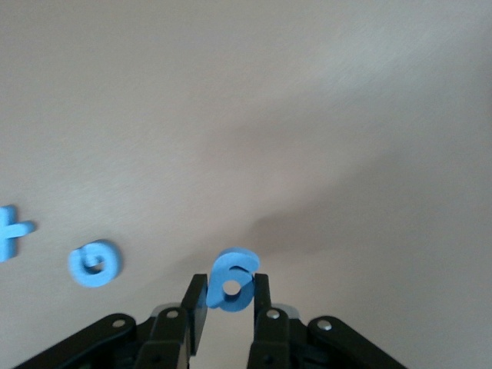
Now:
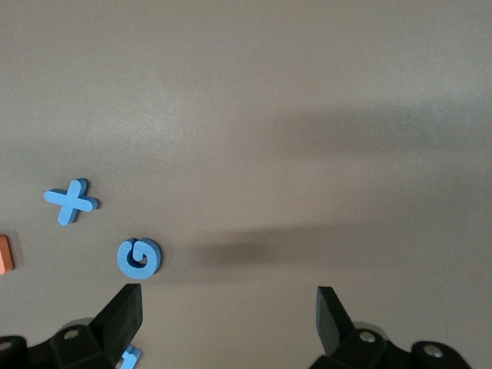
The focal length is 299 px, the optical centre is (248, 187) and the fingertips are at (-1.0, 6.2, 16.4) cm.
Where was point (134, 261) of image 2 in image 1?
[89, 268]
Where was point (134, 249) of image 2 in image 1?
[85, 255]
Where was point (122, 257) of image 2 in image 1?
[74, 267]
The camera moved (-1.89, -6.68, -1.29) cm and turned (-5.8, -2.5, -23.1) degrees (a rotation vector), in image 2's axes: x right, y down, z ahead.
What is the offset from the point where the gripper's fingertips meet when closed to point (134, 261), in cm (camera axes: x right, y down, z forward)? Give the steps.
Match in image 1: (89, 268)
Lens distortion: small
Without the rotation = (89, 268) rotated by (5.8, 2.5, 23.1) degrees = (94, 172)
Parallax in y = 172 − 261 = -89 px
Pixels from centre = 172 − 187 = -15 px
Depth = (focal length × move down − pixels from centre × move ahead) / parallax = (299 × (-6.68) − (-15) × (-1.29)) / (-89) = (-1997.32 − 19.35) / (-89) = -2016.67 / (-89) = 22.7 cm
Right of the camera = (x − centre x) × depth / focal length = (134 − 248) × 22.7 / 299 = -8.7 cm
Down from the camera = (y − centre y) × depth / focal length = (261 − 187) × 22.7 / 299 = 5.6 cm
Offset = (right, down, depth) − fingertips = (-8.7, 5.6, 22.7) − (-1.0, 6.2, 16.4) = (-7.7, -0.6, 6.3) cm
If I closed now, would that point be between the fingertips? no
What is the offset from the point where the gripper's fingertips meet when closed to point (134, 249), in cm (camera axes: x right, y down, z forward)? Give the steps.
Match in image 1: (85, 255)
Lens distortion: small
Without the rotation = (85, 255) rotated by (5.8, 2.5, 23.1) degrees = (95, 159)
Parallax in y = 159 − 249 = -90 px
Pixels from centre = 159 − 187 = -28 px
Depth = (focal length × move down − pixels from centre × move ahead) / parallax = (299 × (-6.68) − (-28) × (-1.29)) / (-90) = (-1997.32 − 36.12) / (-90) = -2033.44 / (-90) = 22.6 cm
Right of the camera = (x − centre x) × depth / focal length = (134 − 248) × 22.6 / 299 = -8.6 cm
Down from the camera = (y − centre y) × depth / focal length = (249 − 187) × 22.6 / 299 = 4.7 cm
Offset = (right, down, depth) − fingertips = (-8.6, 4.7, 22.6) − (-1.0, 6.2, 16.4) = (-7.6, -1.5, 6.2) cm
If I closed now, would that point be between the fingertips? no
